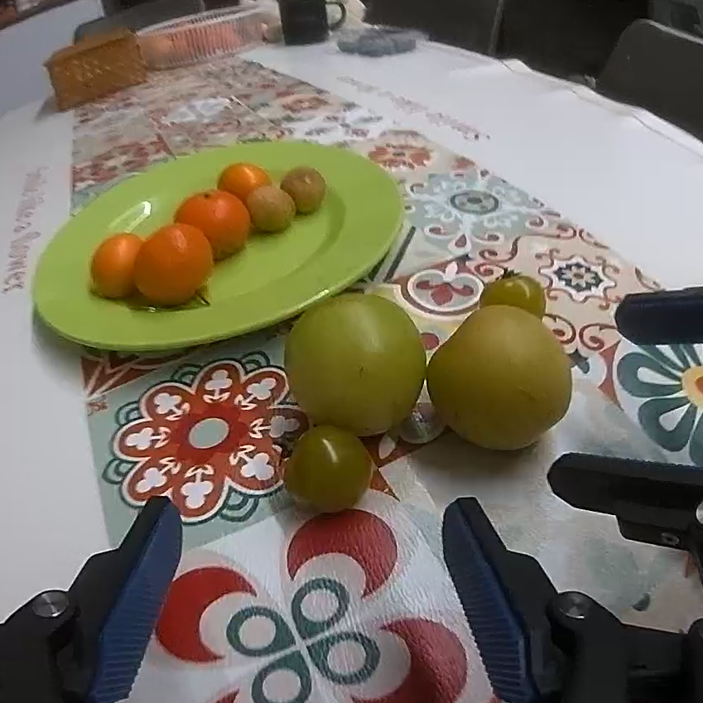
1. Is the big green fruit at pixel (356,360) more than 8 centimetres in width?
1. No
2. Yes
1
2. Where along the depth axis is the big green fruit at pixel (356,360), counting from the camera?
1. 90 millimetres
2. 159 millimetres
2
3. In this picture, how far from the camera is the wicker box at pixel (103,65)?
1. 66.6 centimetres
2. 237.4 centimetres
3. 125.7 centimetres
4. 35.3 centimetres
1
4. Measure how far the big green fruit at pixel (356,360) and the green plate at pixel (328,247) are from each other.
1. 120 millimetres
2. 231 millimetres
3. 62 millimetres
1
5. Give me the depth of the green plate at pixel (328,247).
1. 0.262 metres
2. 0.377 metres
1
